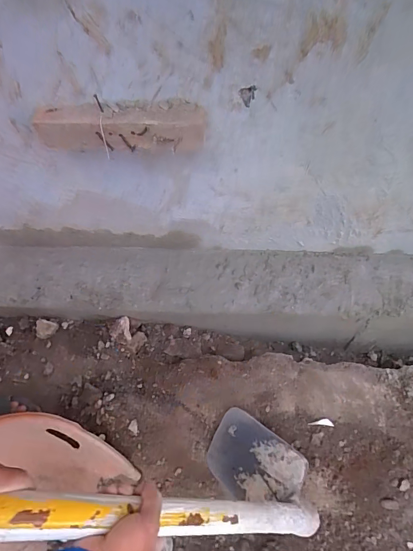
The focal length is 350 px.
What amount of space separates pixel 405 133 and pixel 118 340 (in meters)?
0.75

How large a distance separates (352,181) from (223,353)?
1.779 feet

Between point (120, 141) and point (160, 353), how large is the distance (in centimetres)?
55.4

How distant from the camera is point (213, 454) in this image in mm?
802

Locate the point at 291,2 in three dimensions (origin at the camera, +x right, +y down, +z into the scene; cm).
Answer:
(10.0, -31.9, 41.1)

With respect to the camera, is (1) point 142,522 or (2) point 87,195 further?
(2) point 87,195

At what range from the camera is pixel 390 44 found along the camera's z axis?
444mm

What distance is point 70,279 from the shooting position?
942mm

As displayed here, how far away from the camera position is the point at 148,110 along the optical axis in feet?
1.77

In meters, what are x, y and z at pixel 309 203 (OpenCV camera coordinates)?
(0.217, -0.151, 0.742)

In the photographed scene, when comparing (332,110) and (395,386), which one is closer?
(332,110)

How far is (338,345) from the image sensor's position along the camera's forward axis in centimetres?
104.7

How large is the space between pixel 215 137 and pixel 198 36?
6.58 inches

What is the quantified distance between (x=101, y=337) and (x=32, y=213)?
351 millimetres

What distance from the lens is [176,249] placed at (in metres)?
0.94

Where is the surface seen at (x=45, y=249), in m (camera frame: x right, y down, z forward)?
(-0.446, -0.071, 0.977)

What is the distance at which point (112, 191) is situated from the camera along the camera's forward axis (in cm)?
76.4

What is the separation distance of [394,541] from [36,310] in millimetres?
965

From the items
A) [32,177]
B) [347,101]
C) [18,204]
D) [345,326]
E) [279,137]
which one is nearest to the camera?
[347,101]

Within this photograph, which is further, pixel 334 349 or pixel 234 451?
pixel 334 349

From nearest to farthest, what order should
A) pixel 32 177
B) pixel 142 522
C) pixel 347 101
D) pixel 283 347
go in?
1. pixel 142 522
2. pixel 347 101
3. pixel 32 177
4. pixel 283 347

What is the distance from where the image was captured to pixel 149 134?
21.70 inches

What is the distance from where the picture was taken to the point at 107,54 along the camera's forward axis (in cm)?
48.5
